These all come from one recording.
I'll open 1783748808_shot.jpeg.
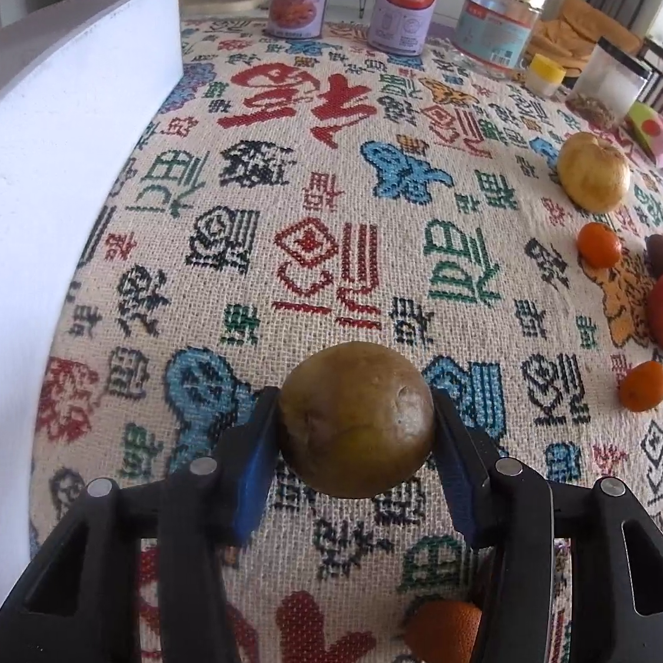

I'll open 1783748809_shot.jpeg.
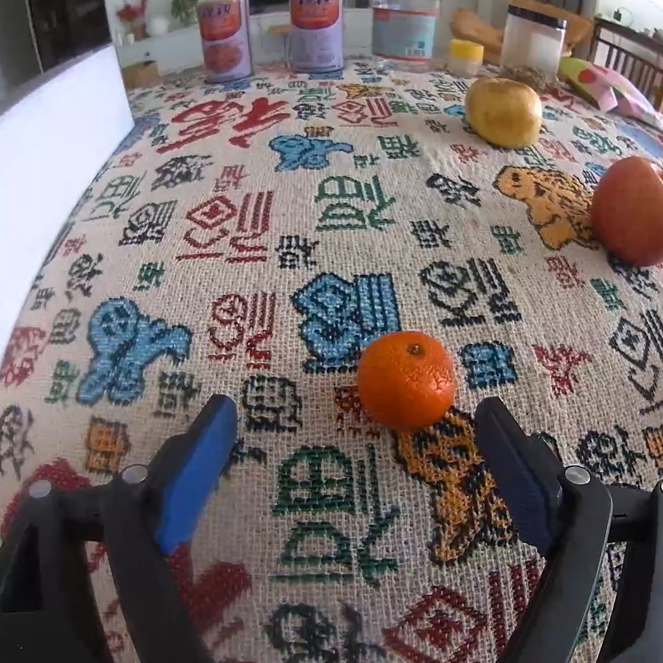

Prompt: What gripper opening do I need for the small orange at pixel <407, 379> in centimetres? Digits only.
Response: 3.1

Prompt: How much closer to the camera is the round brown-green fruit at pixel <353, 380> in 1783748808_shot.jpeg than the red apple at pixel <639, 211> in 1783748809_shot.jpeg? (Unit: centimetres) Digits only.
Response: 6.2

